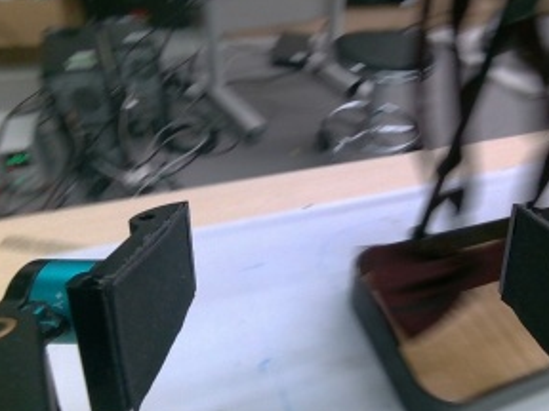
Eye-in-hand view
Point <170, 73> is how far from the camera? About 76.3 in.
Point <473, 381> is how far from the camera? About 8.1 in.
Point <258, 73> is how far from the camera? About 82.2 in.
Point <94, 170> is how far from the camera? About 54.1 in.
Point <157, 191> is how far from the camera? About 53.9 in.
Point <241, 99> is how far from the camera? About 73.6 in.
